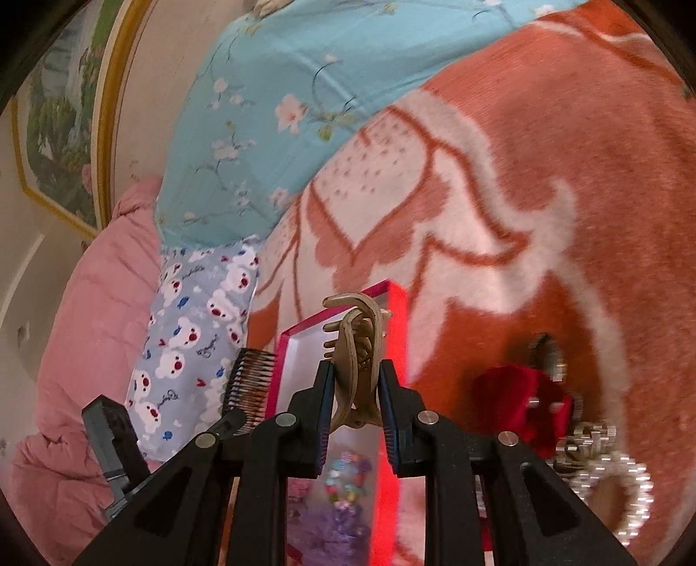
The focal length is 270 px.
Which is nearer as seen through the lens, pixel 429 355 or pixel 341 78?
pixel 429 355

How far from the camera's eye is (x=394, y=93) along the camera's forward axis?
0.980ft

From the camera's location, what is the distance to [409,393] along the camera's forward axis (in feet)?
0.30

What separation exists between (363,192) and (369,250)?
0.328 ft

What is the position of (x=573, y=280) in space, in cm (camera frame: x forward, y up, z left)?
(14.0, 1.3, -15.4)

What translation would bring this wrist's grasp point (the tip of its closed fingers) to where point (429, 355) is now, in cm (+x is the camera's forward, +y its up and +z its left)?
(8.2, -1.0, -6.2)

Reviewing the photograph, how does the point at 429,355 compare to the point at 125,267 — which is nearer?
the point at 429,355

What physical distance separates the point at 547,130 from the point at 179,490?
0.33m

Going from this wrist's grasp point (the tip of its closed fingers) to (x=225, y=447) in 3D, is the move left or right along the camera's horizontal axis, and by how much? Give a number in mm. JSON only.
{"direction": "left", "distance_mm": 40}

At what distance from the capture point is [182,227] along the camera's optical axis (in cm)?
57.2

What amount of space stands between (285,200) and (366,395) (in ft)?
1.50

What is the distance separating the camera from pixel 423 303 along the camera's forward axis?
0.24 metres

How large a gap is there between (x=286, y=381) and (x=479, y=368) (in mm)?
264

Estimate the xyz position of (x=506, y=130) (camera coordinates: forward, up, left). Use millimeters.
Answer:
(204, 175, -160)

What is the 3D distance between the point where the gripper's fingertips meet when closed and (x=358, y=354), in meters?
0.01

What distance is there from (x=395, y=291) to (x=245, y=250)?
1.541 feet

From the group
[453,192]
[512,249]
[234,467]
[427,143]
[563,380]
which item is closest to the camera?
[234,467]

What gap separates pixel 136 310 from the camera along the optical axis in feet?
1.64

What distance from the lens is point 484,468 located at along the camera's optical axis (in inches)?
2.34

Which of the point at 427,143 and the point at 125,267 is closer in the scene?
the point at 427,143

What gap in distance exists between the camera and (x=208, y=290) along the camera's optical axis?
51.2 centimetres

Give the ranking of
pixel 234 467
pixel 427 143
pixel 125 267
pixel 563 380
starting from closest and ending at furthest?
1. pixel 234 467
2. pixel 563 380
3. pixel 427 143
4. pixel 125 267

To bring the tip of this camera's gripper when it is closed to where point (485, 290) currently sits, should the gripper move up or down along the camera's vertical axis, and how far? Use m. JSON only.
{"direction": "up", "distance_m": 0.043}

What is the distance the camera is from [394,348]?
210 mm

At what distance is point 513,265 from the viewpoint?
0.621ft

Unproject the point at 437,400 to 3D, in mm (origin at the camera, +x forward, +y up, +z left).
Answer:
(188, -77, -64)

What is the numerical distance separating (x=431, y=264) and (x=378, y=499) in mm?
207
